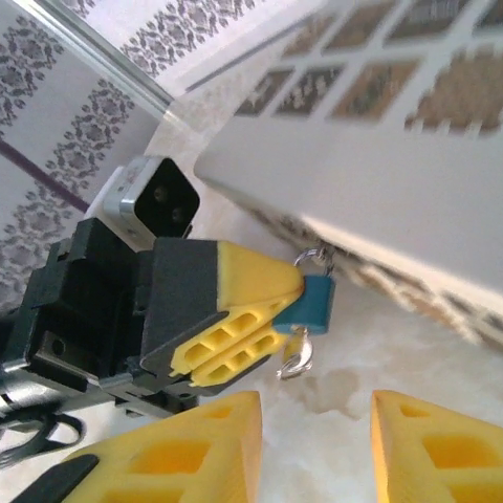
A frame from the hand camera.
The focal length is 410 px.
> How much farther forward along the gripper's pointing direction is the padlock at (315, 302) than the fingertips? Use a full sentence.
In the gripper's forward direction, the gap from the tips to the padlock at (315, 302) measures 8.1 centimetres.
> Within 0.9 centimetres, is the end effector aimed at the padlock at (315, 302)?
no
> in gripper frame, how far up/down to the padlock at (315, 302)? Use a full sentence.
The up/down offset of the padlock at (315, 302) from the tool axis, in the gripper frame, is 2.2 centimetres down.
